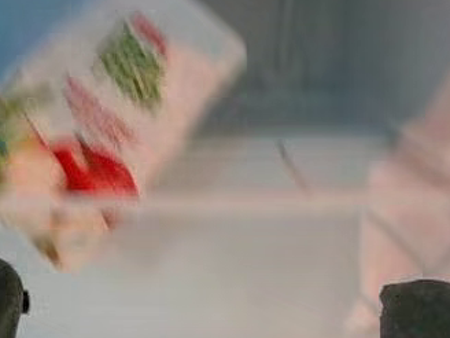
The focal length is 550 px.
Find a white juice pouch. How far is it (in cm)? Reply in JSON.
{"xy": [87, 120], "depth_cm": 21.8}
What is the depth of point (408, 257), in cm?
24.6
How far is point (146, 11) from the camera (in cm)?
22.3
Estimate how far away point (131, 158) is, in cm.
22.2
